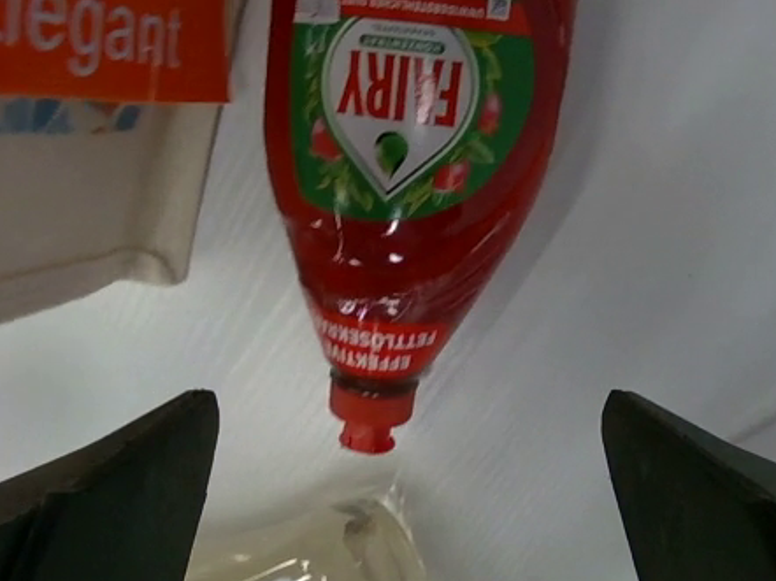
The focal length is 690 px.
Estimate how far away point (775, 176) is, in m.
0.23
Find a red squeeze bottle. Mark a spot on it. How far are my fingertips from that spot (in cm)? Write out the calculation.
Where the fingertips would meet: pixel (406, 406), depth ≈ 14.9 cm
Red squeeze bottle: pixel (425, 18), depth ≈ 18.8 cm
Forward = object depth - fingertip depth = 18.8 - 14.9 = 3.9 cm
Right of the fingertips ≈ 0.5 cm
Down from the fingertips ≈ -10.1 cm
Total distance = sqrt(forward^2 + right^2 + down^2) = sqrt(3.9^2 + 0.5^2 + (-10.1)^2) = 10.8 cm
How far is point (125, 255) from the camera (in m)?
0.23
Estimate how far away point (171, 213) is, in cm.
25.4
